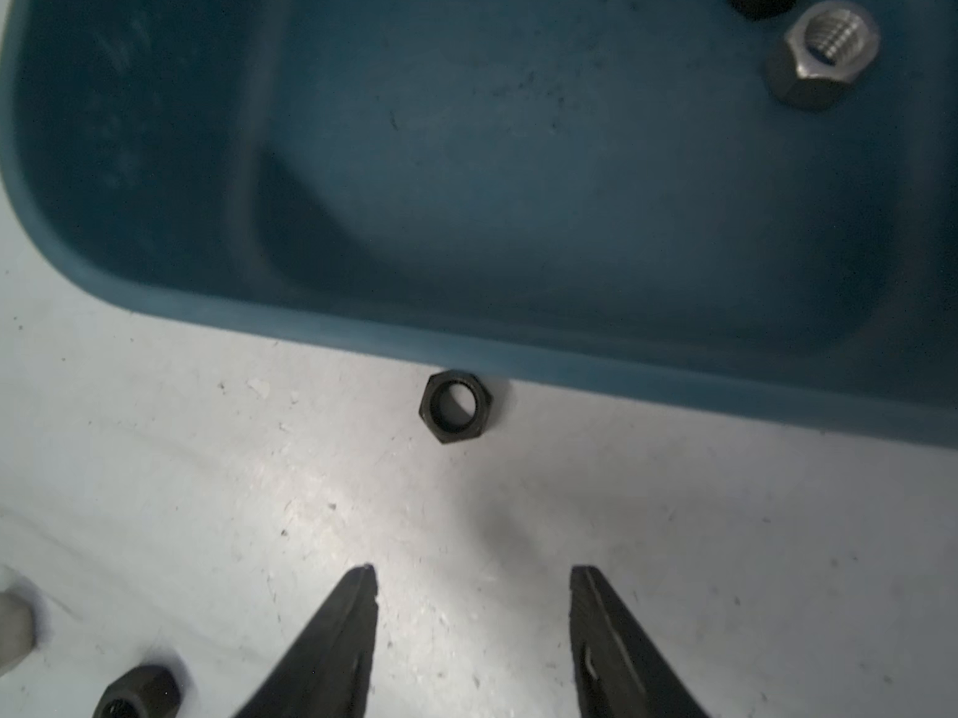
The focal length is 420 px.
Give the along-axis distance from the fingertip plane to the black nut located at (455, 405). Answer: roughly 51 mm
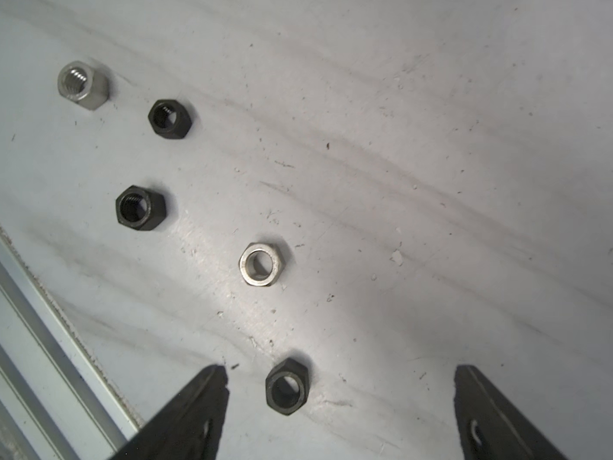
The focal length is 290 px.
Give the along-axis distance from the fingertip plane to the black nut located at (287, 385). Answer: roughly 47 mm
